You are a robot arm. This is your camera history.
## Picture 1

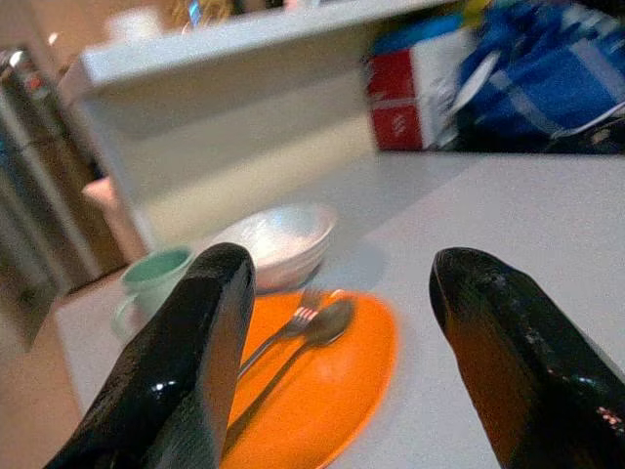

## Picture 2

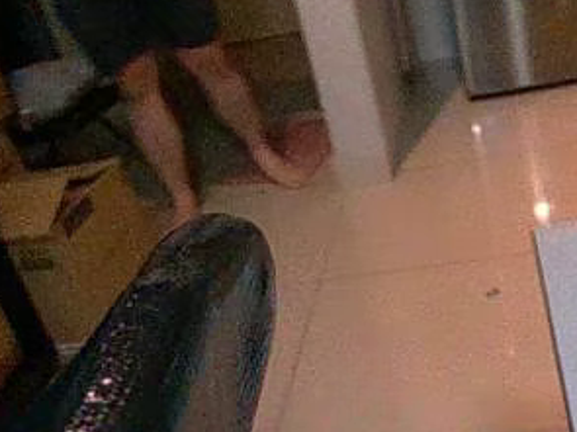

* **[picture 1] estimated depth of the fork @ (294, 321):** 37.8 centimetres
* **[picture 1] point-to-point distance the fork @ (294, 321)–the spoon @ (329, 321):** 3.7 centimetres
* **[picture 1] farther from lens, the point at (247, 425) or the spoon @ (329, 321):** The spoon @ (329, 321)
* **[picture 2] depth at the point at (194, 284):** 7.9 centimetres
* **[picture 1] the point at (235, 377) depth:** 8.2 centimetres
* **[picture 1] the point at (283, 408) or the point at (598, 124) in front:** The point at (283, 408)
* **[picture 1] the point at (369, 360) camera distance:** 30.7 centimetres
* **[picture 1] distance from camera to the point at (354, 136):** 97.2 centimetres
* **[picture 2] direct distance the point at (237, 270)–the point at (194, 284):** 0.7 centimetres
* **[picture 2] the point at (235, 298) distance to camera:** 8.4 centimetres
